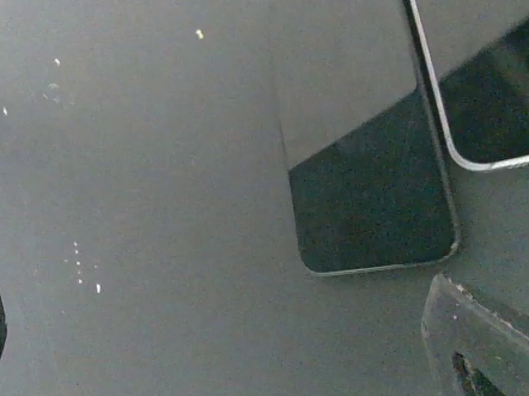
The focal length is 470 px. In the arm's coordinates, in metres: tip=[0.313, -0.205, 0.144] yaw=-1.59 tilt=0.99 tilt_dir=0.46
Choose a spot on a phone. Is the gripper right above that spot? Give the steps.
Phone: at (372, 206)
Spot straight below the gripper: (394, 319)
Offset right in the picture ≈ -0.001 m
Offset up in the picture ≈ 0.046 m
Picture right, in the arm's axes = (cos(yaw), sin(yaw)) = (cos(-1.59), sin(-1.59)) = (-0.019, -1.000)
Picture up, in the arm's axes = (-sin(yaw), cos(yaw)) = (1.000, -0.019)
Move = offset right × picture right + offset up × picture up = -0.001 × (-0.019, -1.000) + 0.046 × (1.000, -0.019) = (0.046, 0.000) m
Goal = tip + move = (0.313, -0.205) + (0.046, 0.000) = (0.359, -0.205) m
Length of the move = √(0.046² + 0.000²) = 0.046 m
Lined up (within 0.02 m)? 0.046 ≥ 0.02, so no
